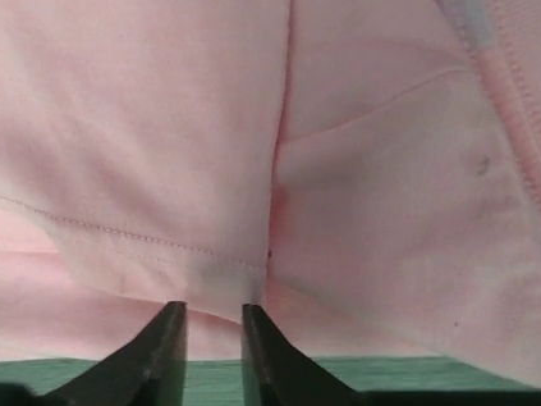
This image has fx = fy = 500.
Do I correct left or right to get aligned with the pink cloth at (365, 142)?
right
